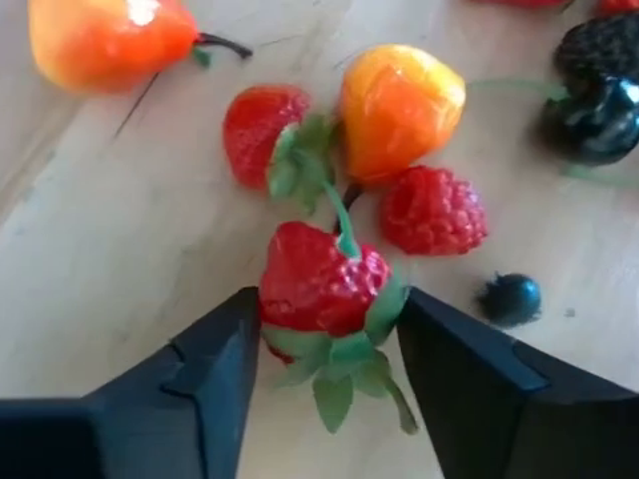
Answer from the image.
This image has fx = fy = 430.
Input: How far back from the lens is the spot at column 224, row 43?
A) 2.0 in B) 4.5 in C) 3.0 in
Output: B
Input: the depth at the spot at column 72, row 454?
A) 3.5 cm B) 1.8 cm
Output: A
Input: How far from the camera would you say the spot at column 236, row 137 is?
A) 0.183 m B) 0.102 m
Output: B
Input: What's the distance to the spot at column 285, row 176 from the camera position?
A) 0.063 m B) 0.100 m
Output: B
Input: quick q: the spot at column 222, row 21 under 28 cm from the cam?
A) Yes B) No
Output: A
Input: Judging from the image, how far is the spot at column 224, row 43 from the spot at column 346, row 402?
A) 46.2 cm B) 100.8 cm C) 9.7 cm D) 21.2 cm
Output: C
